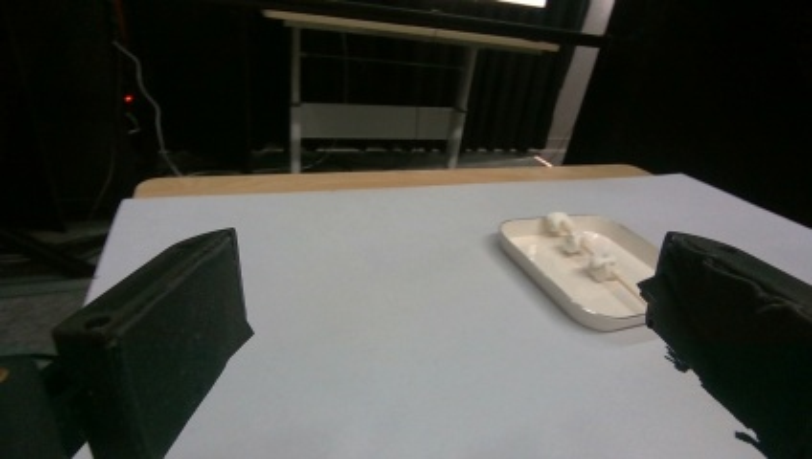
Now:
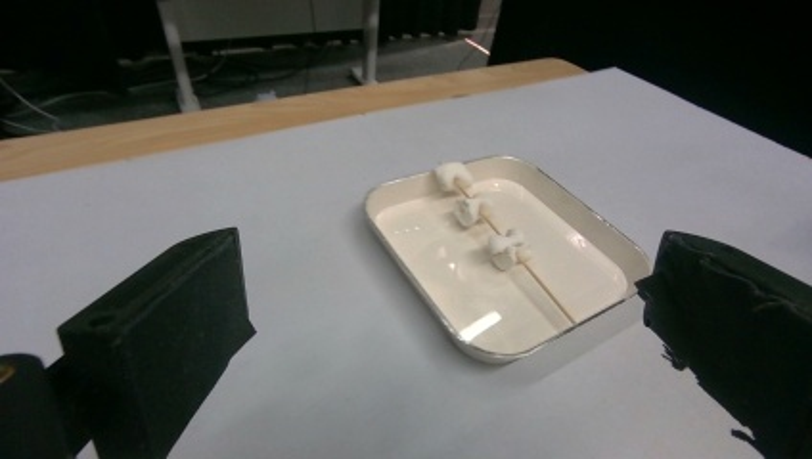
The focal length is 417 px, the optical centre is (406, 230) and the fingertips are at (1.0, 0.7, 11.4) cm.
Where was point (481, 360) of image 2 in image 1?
[589, 326]
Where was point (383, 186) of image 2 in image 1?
[511, 222]
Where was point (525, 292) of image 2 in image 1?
[615, 295]
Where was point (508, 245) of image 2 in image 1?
[604, 262]
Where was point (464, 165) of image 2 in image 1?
[567, 216]
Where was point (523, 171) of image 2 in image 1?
[610, 227]
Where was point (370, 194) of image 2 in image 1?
[503, 224]
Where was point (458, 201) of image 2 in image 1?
[565, 236]
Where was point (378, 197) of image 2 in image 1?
[508, 228]
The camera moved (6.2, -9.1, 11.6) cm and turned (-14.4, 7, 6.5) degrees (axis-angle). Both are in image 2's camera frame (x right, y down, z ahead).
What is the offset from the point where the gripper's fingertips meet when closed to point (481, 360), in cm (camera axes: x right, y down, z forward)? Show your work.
In image 1: (589, 326)
Lens distortion: small
Without the rotation = (589, 326) rotated by (14.4, -7, -6.5) degrees = (531, 201)
Shift in y = 201 - 360 = -159 px
Pixels from centre = 201 - 230 = -29 px
Depth = (focal length * move down - pixels from centre * move ahead) / shift = (417 * (-9.1) - (-29) * 11.6) / (-159) = (-3794.7 - (-336.4)) / (-159) = -3458.3 / (-159) = 21.8 cm
Right of the camera = (x - centre x) * depth / focal length = (481 - 406) * 21.8 / 417 = 3.9 cm
Down from the camera = (y - centre y) * depth / focal length = (360 - 230) * 21.8 / 417 = 6.8 cm
From the fingertips = (right, down, depth) - fingertips = (3.9, 6.8, 21.8) - (1.0, 0.7, 11.4) = (2.9, 6.1, 10.4) cm
Between the fingers? no
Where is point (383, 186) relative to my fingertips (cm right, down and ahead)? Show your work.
In image 1: (511, 222)
Lens distortion: small
Without the rotation = (511, 222) rotated by (14.4, -7, -6.5) degrees = (454, 107)
Shift in y = 107 - 186 = -79 px
Pixels from centre = 107 - 230 = -123 px
Depth = (focal length * move down - pixels from centre * move ahead) / shift = (417 * (-9.1) - (-123) * 11.6) / (-79) = (-3794.7 - (-1426.8)) / (-79) = -2367.9 / (-79) = 30.0 cm
Right of the camera = (x - centre x) * depth / focal length = (383 - 406) * 30.0 / 417 = -1.7 cm
Down from the camera = (y - centre y) * depth / focal length = (186 - 230) * 30.0 / 417 = -3.2 cm
From the fingertips = (right, down, depth) - fingertips = (-1.7, -3.2, 30.0) - (1.0, 0.7, 11.4) = (-2.7, -3.9, 18.6) cm
Between the fingers? no
